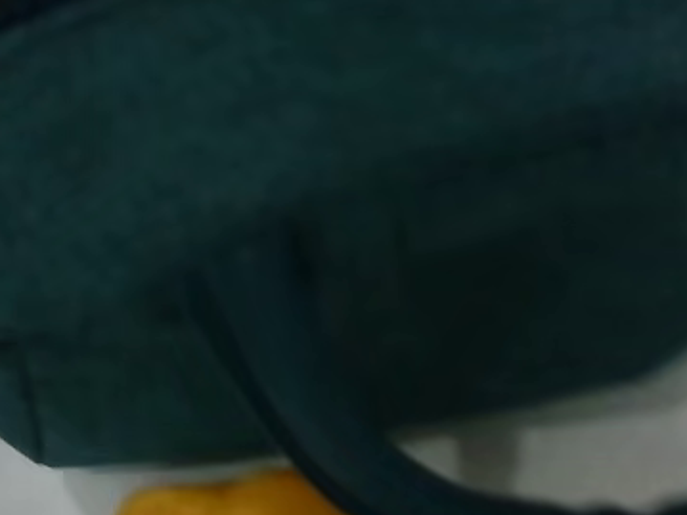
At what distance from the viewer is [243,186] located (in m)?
0.185

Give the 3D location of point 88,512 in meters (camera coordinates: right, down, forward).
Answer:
(-0.070, 0.070, 0.318)

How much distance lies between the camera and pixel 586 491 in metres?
0.301

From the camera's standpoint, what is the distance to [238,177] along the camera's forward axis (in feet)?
0.605

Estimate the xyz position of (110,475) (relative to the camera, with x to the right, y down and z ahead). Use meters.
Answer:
(-0.065, 0.061, 0.321)

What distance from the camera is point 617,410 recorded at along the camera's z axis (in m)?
0.306

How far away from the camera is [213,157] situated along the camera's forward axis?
0.606ft

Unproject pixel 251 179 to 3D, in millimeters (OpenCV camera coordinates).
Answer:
(-15, -13, 184)

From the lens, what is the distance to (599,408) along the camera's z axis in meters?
0.306

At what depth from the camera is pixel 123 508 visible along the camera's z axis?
30.1cm

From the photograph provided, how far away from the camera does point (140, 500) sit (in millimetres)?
297

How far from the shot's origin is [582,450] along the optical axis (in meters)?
0.303
